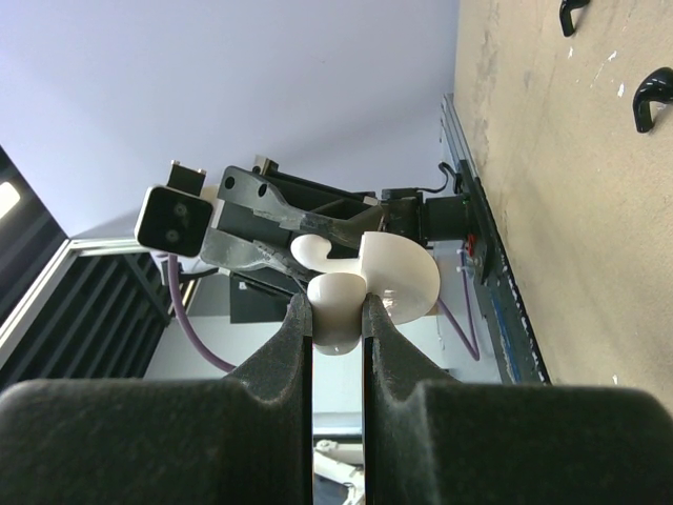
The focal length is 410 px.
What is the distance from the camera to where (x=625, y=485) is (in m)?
0.03

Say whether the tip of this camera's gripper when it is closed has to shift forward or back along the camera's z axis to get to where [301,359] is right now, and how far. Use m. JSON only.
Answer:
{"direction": "back", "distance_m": 0.058}

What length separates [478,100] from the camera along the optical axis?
536 mm

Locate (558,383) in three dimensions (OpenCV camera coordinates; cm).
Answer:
(3.7, 2.1, 7.0)

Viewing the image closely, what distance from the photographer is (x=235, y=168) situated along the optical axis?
0.25 m

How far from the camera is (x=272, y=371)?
82 millimetres

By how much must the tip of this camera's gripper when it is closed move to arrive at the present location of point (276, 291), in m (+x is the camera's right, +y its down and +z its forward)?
(-0.043, 0.006, 0.123)

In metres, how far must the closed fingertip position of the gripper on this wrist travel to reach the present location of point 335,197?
0.11

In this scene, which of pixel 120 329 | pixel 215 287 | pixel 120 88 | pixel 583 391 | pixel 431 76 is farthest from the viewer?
pixel 215 287

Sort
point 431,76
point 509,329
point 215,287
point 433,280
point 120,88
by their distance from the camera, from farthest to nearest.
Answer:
point 215,287, point 120,88, point 431,76, point 509,329, point 433,280

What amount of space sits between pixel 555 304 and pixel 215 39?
678 mm

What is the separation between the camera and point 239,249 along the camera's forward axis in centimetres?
23.1

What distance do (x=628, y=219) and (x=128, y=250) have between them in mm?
1075

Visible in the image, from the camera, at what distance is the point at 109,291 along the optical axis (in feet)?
9.54

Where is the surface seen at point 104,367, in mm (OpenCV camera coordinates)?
(-1666, 763, 2849)

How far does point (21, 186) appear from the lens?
2.16 meters

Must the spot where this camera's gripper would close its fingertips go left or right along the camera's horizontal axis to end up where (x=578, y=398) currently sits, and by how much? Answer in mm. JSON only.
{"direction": "right", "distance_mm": 24}

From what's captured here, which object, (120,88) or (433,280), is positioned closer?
(433,280)

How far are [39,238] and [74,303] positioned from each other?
493 millimetres

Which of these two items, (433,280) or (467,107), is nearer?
(433,280)

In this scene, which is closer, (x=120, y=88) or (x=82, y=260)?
(x=120, y=88)

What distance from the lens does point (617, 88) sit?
22.2 cm

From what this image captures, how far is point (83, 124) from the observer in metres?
0.83

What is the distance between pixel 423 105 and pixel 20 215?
235.2 centimetres

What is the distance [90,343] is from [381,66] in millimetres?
2799

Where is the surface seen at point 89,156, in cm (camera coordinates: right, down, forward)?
(-54.8, -22.0, 88.2)

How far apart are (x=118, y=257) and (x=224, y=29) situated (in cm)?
275.6
